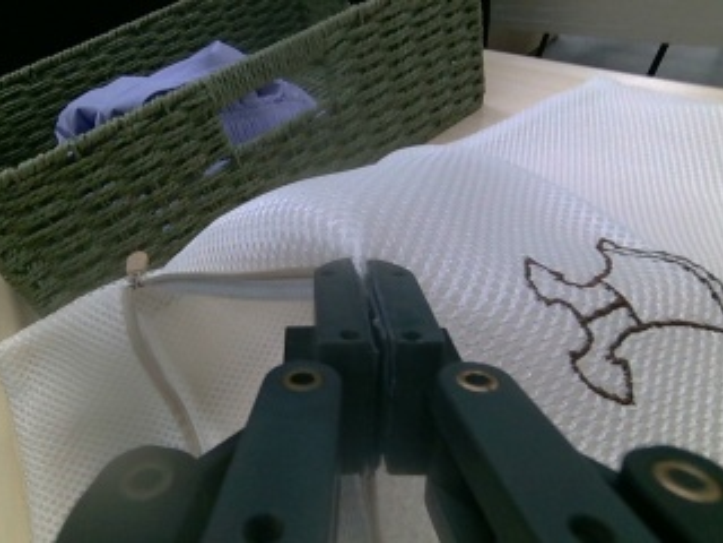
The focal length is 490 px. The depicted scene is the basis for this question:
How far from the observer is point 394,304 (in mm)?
90

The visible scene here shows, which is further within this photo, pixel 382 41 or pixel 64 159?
pixel 382 41

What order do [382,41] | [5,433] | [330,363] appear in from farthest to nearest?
[382,41] → [5,433] → [330,363]

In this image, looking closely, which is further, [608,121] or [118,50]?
[118,50]

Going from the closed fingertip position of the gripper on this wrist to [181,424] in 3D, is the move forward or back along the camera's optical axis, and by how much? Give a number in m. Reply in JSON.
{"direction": "forward", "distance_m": 0.030}

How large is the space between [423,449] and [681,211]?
0.859ft

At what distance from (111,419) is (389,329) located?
109 mm

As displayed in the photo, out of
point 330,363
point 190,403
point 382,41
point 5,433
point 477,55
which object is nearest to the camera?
point 330,363

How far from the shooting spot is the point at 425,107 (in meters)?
0.39

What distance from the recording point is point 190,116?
0.910 ft

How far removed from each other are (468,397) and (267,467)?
0.097 ft

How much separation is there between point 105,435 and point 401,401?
0.11m

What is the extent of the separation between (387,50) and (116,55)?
0.921ft

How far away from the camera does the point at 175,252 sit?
305mm

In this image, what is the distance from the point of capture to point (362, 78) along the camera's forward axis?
0.34 metres

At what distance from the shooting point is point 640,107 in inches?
13.95

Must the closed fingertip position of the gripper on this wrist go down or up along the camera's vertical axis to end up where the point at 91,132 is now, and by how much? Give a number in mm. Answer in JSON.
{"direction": "up", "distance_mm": 81}

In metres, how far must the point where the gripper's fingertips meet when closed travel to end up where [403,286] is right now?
0.02

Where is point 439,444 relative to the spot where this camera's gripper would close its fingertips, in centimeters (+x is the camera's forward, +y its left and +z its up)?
(-4.0, -1.3, -1.9)

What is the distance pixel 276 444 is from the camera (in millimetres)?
57

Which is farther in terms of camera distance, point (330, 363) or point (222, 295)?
point (222, 295)

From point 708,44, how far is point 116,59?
53.70 inches

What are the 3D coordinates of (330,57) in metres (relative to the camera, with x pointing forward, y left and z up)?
(0.320, 0.020, 0.140)

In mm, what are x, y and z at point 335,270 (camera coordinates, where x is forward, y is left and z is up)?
(113, 6, 0)

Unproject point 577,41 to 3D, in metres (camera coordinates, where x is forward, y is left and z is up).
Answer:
(1.840, -0.773, 0.828)

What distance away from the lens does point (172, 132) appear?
0.27 m

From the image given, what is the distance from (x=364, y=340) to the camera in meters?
0.08
